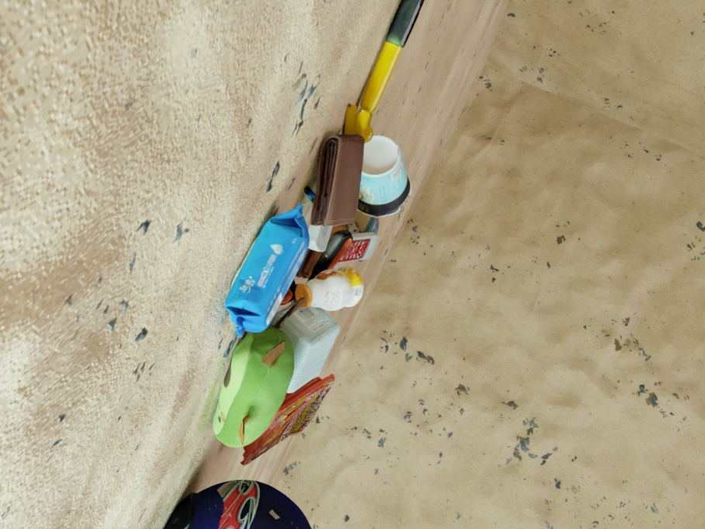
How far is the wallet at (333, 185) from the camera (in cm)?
95.6
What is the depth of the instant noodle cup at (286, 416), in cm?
125.9
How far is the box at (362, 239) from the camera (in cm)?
144.7
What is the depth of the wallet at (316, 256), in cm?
117.9
